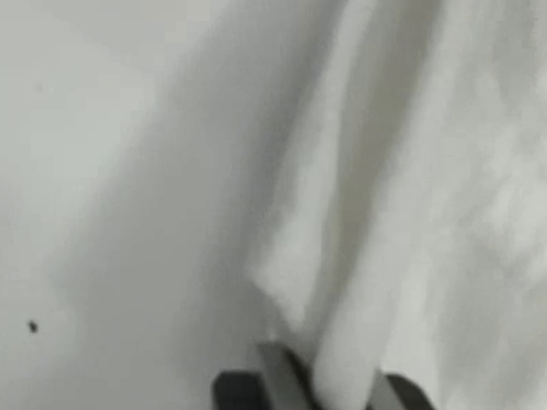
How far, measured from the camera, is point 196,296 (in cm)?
20.2

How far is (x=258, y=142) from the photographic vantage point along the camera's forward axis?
20.6 cm

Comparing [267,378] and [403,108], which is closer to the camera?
[267,378]

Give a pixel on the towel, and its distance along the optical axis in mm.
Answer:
(525, 258), 207 mm

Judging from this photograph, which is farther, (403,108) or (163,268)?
(163,268)

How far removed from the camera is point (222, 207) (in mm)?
203

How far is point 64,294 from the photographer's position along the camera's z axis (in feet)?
0.62

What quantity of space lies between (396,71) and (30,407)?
90mm

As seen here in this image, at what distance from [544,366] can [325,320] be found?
0.218 ft

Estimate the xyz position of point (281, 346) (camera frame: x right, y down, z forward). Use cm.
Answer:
(0.1, 2.3, 16.7)

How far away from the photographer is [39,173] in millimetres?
187

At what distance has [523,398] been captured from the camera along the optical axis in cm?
21.2

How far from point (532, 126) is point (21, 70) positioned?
0.324ft

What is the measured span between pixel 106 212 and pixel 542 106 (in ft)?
0.28

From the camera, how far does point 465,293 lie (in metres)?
0.20

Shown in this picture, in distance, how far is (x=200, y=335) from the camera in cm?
20.3

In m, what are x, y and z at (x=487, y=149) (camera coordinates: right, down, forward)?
(0.040, -0.010, 0.204)

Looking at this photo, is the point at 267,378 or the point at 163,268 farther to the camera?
the point at 163,268
